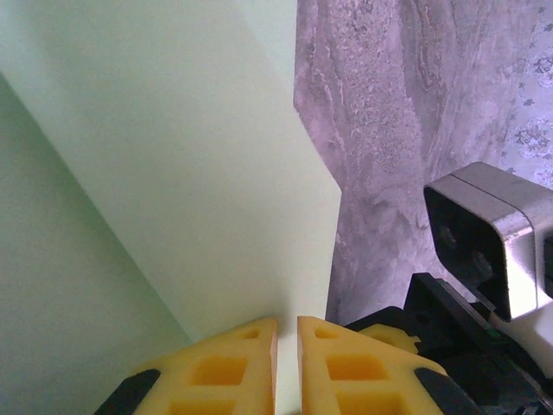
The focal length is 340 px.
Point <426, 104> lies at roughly 19.4 cm from the camera.
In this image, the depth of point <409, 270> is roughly 25.3 cm.
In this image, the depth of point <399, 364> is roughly 6.4 cm.
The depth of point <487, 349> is 12.6 cm.
